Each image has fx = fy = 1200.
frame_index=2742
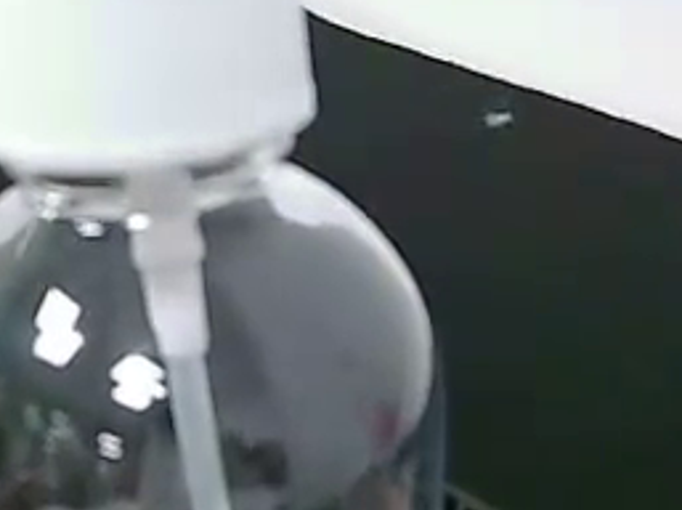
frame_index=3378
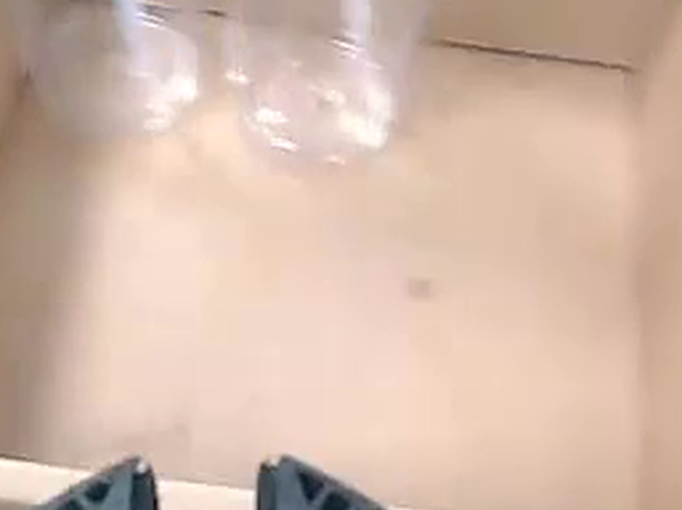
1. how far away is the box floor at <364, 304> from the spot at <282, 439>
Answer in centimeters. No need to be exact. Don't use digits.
Four centimetres
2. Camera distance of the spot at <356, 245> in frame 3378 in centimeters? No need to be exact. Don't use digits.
Twenty-seven centimetres
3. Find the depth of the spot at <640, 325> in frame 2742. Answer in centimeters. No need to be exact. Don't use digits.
Twenty-seven centimetres
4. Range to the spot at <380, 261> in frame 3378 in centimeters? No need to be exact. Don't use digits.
Twenty-seven centimetres
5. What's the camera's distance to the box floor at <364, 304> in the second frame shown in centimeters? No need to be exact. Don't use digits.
Twenty-six centimetres
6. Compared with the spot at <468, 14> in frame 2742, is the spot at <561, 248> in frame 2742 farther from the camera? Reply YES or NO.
NO
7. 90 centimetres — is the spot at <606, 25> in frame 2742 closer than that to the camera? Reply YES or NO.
YES
